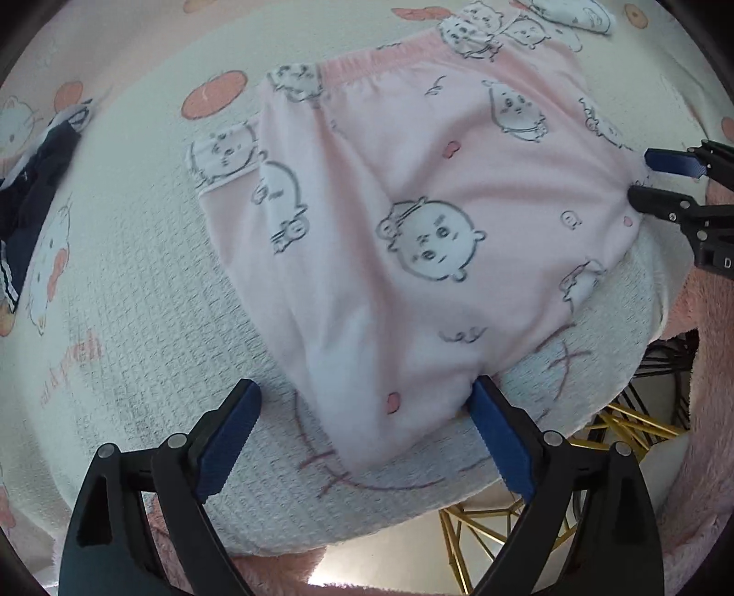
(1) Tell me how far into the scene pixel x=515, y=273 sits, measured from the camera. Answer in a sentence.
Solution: It's about 12.0 cm away.
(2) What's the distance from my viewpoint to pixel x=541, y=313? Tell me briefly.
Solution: 12.0 cm.
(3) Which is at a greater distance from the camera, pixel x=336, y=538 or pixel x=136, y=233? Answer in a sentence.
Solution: Pixel x=136, y=233 is the farther one.
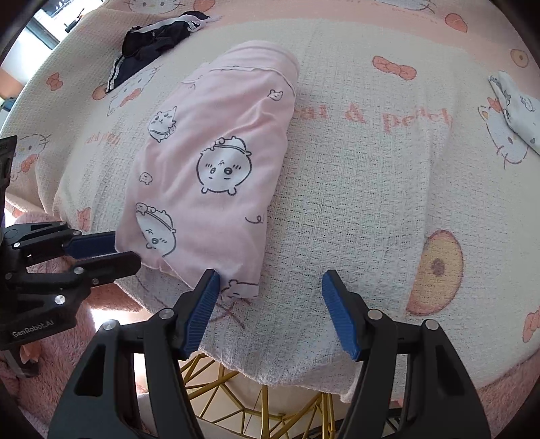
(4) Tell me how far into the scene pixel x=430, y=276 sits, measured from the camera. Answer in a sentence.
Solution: It's about 10.0 cm away.
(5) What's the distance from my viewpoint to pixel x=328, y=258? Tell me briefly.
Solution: 12.2 cm.
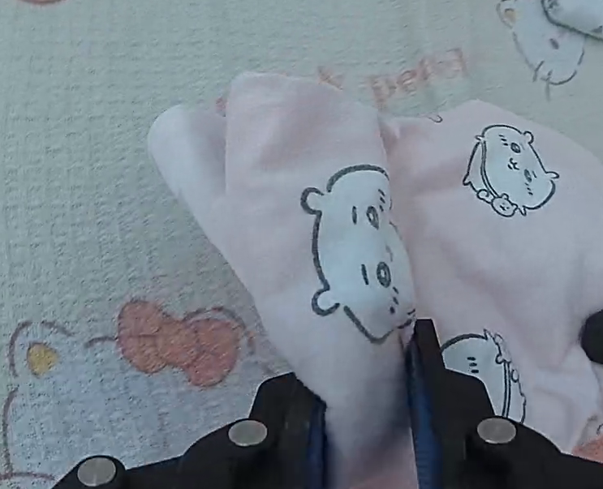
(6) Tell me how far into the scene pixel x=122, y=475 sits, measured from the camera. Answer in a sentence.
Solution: It's about 7.7 cm away.
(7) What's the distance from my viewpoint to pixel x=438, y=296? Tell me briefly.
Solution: 14.6 cm.
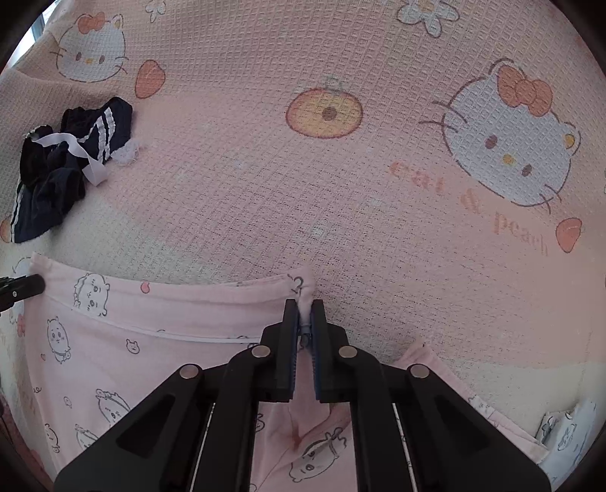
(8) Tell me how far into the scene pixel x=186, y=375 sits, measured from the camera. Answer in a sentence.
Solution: It's about 6.3 cm away.
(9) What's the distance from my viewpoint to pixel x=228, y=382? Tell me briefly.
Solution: 6.2 cm.
